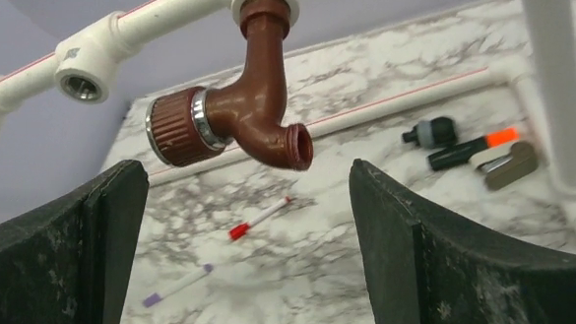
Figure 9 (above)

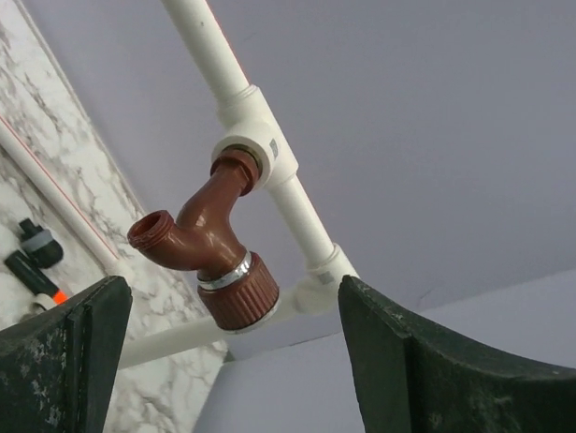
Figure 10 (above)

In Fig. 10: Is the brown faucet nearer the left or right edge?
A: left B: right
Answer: A
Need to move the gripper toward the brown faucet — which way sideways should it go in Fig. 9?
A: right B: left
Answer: B
